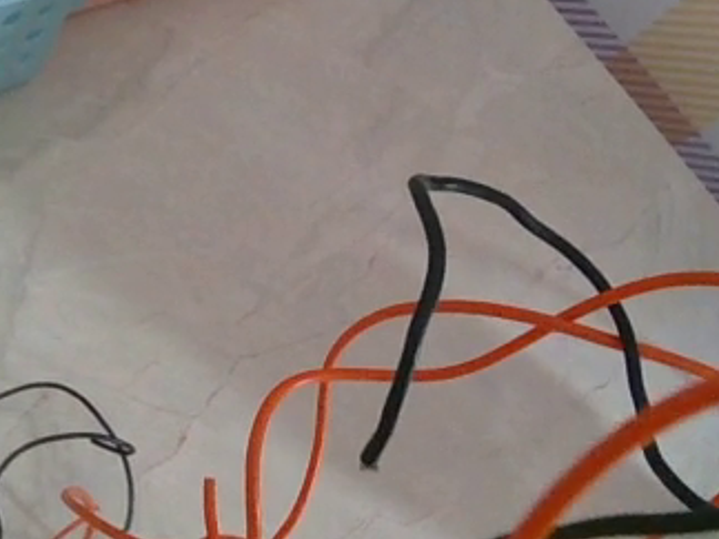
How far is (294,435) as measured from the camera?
354 mm

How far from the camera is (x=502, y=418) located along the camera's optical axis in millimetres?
422

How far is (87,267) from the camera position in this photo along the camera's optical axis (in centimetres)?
33.9

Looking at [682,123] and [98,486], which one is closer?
[98,486]

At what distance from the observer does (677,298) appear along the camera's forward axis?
0.549 meters

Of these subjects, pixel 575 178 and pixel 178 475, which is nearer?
pixel 178 475

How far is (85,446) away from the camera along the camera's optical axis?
305 millimetres

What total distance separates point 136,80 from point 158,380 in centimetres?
14.6

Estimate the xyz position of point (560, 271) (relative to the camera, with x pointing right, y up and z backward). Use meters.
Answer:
(0.113, -0.001, -0.498)

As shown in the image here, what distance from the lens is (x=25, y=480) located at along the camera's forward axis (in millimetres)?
289

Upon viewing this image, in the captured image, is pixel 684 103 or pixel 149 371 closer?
pixel 149 371

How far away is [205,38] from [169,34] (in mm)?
19

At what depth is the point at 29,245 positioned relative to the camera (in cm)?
33.0

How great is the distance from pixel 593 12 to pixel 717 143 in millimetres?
140

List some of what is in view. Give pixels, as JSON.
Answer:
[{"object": "black strand", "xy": [502, 535]}]

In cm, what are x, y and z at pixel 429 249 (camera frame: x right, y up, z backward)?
(3.4, 1.0, -43.2)

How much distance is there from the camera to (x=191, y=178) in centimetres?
38.8

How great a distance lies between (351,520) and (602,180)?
30.9cm
